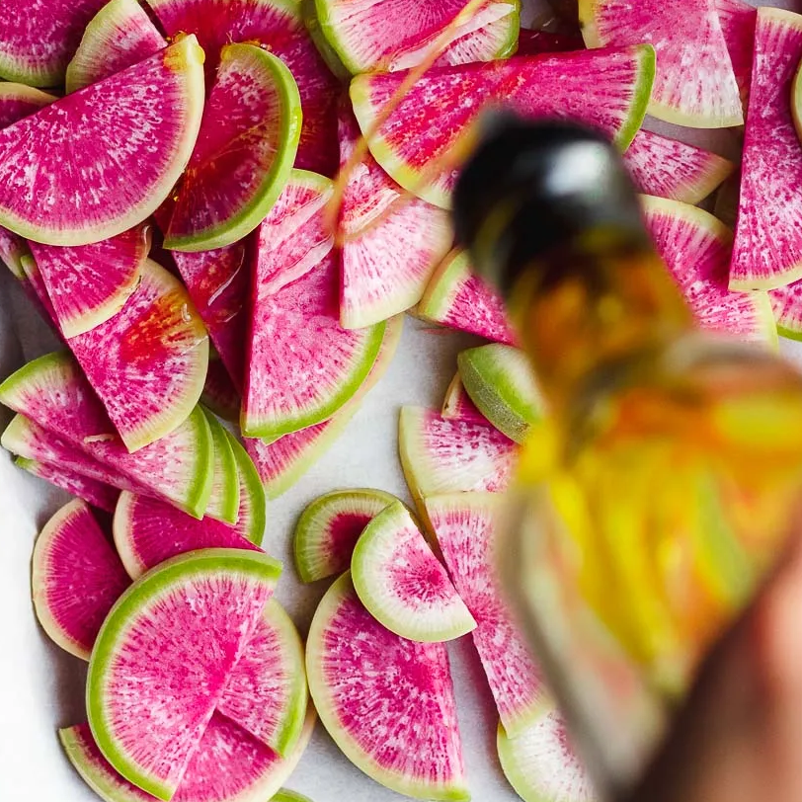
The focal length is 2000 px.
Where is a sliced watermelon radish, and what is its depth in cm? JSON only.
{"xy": [474, 89], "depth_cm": 49.1}
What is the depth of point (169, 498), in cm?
49.2
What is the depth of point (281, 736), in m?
0.502
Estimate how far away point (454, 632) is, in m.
0.501
